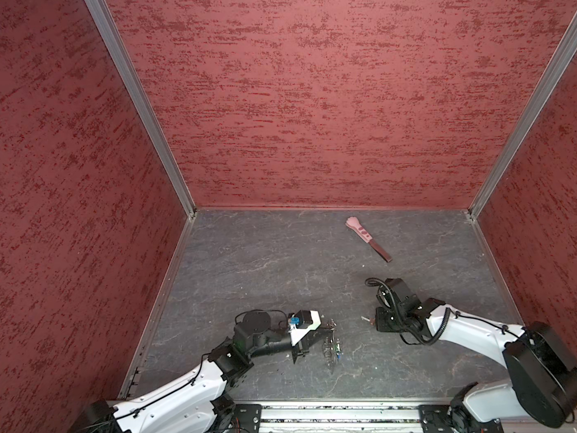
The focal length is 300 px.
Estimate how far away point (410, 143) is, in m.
1.036
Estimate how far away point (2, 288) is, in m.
0.526
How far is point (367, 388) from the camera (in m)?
0.803
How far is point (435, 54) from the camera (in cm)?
81.6
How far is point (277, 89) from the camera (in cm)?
88.7
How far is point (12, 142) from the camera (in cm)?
54.3
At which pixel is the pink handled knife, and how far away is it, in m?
(352, 222), 1.155 m
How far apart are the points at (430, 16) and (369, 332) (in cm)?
86.8
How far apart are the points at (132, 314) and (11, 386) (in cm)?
35.8
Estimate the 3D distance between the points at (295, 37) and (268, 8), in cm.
8.9
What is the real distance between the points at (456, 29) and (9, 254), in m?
1.104
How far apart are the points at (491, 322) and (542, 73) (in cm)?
78.6
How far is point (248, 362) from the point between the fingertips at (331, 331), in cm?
20.6
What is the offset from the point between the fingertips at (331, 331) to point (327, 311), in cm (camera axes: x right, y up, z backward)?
-0.3, -0.9, -22.4
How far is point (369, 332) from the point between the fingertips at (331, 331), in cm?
23.0
